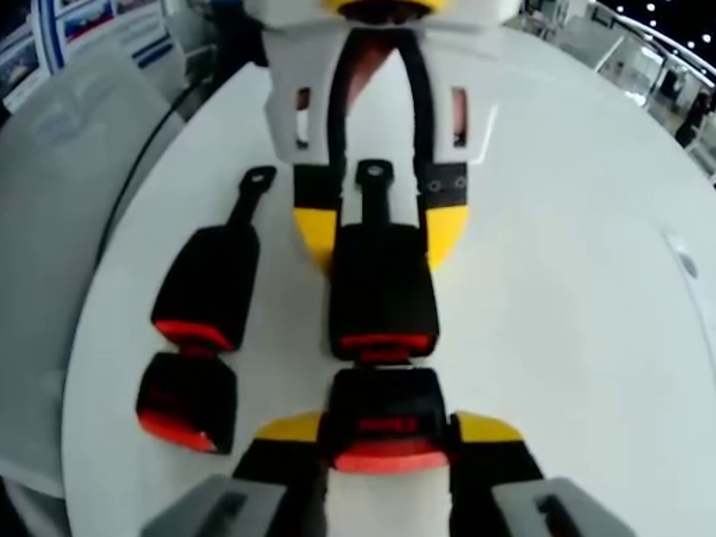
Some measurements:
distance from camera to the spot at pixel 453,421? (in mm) I'd estimate 97 millimetres.
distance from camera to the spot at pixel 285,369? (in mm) I'd estimate 142 millimetres.
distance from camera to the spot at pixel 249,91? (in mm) I'd estimate 348 millimetres.
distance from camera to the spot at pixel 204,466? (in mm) I'd estimate 111 millimetres.
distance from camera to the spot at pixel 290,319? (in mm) I'd estimate 157 millimetres.
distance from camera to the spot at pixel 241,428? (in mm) I'd estimate 124 millimetres.
